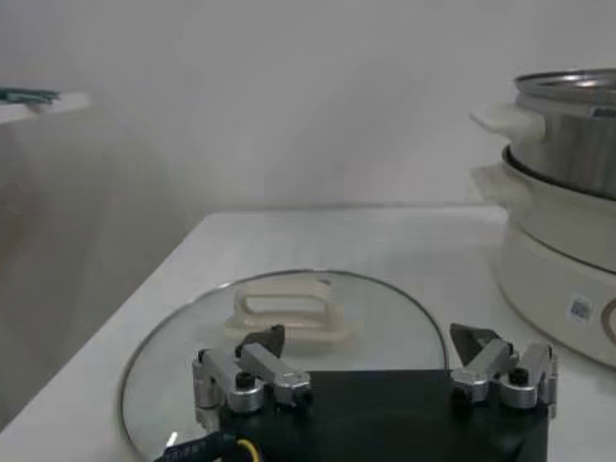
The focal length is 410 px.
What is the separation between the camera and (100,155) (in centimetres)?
71.9

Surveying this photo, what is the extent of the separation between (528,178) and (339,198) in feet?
1.286

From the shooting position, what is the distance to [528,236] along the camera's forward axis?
355 millimetres

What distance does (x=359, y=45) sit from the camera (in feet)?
1.974

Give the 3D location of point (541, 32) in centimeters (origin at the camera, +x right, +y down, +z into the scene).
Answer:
(33.5, -28.6, 56.0)

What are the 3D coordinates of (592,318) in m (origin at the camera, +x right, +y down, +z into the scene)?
(0.226, 0.069, 0.304)

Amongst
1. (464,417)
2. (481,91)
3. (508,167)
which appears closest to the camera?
(464,417)

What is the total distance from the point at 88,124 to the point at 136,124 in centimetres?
7.9

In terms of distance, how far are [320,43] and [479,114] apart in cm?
33.2

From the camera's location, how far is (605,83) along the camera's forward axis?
419 mm

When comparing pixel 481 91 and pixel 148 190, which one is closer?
pixel 481 91

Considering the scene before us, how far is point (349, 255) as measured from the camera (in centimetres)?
54.6

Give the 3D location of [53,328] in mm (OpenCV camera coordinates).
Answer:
(-509, 196, 874)

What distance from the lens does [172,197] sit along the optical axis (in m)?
0.735

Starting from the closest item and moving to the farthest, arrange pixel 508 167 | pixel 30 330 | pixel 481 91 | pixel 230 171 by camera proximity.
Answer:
pixel 508 167 → pixel 481 91 → pixel 230 171 → pixel 30 330

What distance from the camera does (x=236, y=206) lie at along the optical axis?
72.8 centimetres

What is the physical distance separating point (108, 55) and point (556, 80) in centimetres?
62.3

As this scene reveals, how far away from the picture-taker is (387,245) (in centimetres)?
56.1

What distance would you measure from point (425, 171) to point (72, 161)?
59.2cm

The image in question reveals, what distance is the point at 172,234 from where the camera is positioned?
763 mm

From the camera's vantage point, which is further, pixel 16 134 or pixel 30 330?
pixel 30 330

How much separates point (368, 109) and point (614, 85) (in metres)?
0.325

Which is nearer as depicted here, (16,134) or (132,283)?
(16,134)
